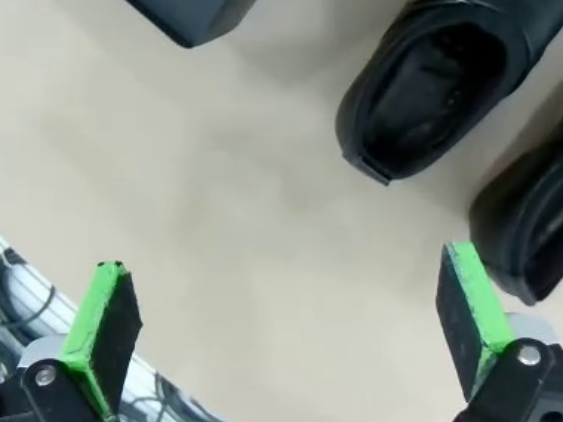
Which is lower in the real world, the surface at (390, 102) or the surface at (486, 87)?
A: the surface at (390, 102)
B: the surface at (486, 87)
A

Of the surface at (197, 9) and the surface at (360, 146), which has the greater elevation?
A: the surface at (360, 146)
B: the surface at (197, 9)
A

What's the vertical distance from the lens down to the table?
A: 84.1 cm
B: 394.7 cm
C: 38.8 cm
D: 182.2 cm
C

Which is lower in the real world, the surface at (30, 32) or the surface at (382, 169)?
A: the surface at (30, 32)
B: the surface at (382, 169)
A

